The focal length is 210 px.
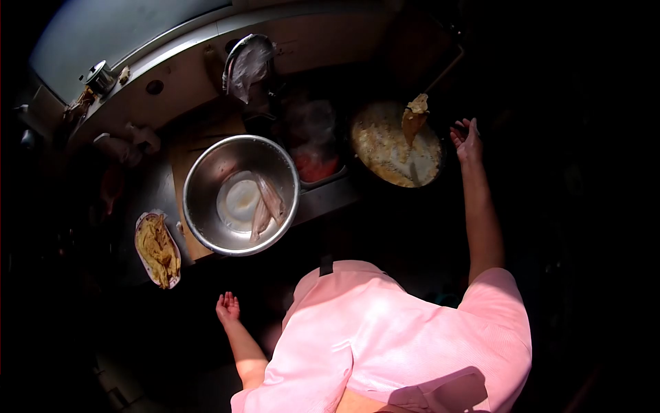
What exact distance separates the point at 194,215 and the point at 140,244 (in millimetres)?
272

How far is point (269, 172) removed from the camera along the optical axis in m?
0.679

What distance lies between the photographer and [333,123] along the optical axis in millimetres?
747

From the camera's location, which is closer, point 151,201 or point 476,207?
point 476,207

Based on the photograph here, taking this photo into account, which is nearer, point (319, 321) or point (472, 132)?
point (319, 321)

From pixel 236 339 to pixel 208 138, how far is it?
697mm

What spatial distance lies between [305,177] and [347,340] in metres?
0.644

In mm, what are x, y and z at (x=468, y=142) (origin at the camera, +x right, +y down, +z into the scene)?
(354, -147, 384)

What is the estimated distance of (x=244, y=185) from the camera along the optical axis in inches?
26.78

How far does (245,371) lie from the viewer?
0.371 meters

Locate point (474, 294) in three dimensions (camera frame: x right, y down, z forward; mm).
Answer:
(237, 134, 229)

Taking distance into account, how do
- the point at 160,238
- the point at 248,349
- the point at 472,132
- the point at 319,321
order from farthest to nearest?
the point at 160,238 → the point at 248,349 → the point at 472,132 → the point at 319,321

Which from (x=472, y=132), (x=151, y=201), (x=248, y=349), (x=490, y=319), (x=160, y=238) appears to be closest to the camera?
(x=490, y=319)

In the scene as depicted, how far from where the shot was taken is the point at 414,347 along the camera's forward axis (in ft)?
0.589

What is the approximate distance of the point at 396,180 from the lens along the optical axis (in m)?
0.637

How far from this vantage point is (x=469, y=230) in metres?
0.369

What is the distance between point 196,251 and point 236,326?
0.921ft

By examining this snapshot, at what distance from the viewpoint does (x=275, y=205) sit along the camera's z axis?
2.120 feet

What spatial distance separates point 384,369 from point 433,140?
0.770 metres

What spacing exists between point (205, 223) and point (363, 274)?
47.9 cm

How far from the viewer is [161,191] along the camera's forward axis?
2.259 feet

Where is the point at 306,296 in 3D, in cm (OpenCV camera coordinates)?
(-1.9, 17.8, 38.5)

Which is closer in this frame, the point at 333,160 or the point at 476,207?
the point at 476,207
